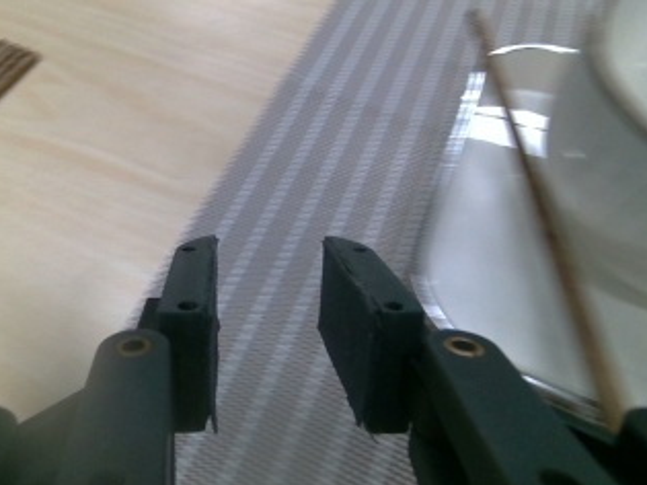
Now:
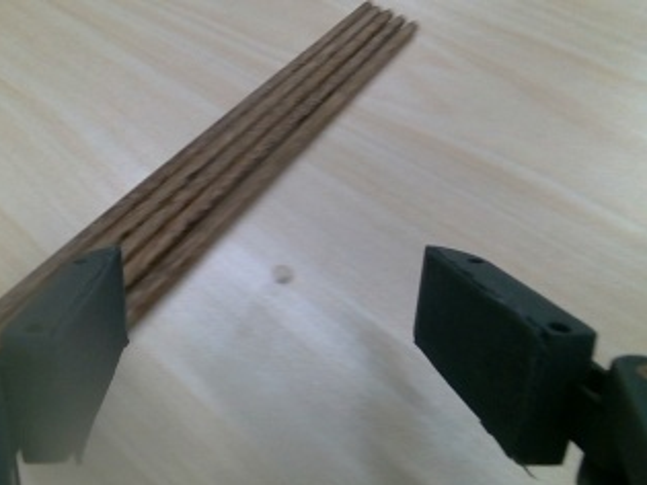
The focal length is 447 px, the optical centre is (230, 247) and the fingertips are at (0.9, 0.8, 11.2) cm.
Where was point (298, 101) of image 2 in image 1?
out of view
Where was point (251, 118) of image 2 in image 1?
out of view
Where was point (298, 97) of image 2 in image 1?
out of view
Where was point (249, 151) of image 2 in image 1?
out of view
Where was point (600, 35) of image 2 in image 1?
[174, 44]
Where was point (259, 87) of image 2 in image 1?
out of view
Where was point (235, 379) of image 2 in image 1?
out of view
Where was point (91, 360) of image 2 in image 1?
out of view
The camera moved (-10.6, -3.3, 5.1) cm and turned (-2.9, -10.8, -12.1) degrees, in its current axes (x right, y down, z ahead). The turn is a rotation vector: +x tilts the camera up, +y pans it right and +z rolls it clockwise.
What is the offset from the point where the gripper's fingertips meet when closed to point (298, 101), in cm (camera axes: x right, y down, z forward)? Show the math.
Match in image 1: out of view, so can't triangulate
Depth ≈ 16.1 cm
Right of the camera = (x - centre x) * depth / focal length = (298 - 230) * 16.1 / 447 = 2.4 cm
Down from the camera = (y - centre y) * depth / focal length = (101 - 247) * 16.1 / 447 = -5.3 cm
From the fingertips = (right, down, depth) - fingertips = (2.4, -5.3, 16.1) - (0.9, 0.8, 11.2) = (1.5, -6.1, 4.9) cm
Between the fingers? no
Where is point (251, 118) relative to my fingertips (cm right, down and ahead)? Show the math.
Match in image 1: out of view, so can't triangulate
Depth ≈ 15.8 cm
Right of the camera = (x - centre x) * depth / focal length = (251 - 230) * 15.8 / 447 = 0.7 cm
Down from the camera = (y - centre y) * depth / focal length = (118 - 247) * 15.8 / 447 = -4.6 cm
From the fingertips = (right, down, depth) - fingertips = (0.7, -4.6, 15.8) - (0.9, 0.8, 11.2) = (-0.2, -5.4, 4.6) cm
Between the fingers? no
